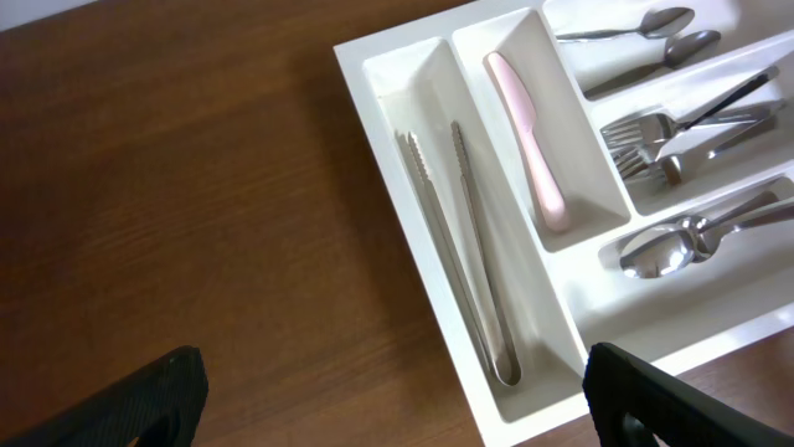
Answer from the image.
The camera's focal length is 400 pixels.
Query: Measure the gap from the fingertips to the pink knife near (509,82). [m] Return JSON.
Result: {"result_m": 0.339}
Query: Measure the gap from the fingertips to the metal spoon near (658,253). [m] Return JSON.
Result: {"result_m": 0.331}
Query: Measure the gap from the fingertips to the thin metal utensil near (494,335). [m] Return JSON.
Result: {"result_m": 0.267}
